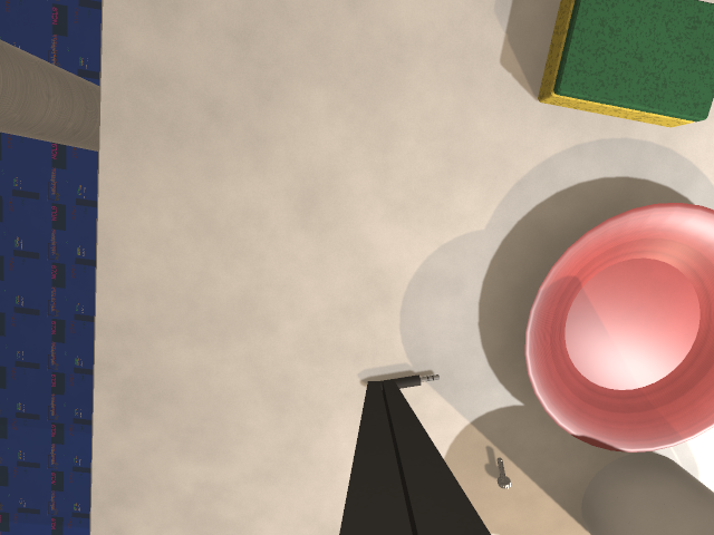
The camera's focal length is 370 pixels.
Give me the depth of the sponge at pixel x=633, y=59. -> 21 centimeters
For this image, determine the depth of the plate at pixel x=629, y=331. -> 26 centimeters
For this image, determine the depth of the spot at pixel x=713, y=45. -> 21 centimeters
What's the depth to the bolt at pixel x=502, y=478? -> 28 centimeters
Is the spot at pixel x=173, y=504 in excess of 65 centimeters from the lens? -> no
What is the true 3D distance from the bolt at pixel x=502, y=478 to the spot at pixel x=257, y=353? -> 20 centimeters
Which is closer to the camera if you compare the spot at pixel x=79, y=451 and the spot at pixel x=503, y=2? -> the spot at pixel x=503, y=2
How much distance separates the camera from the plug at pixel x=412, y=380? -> 26 centimeters
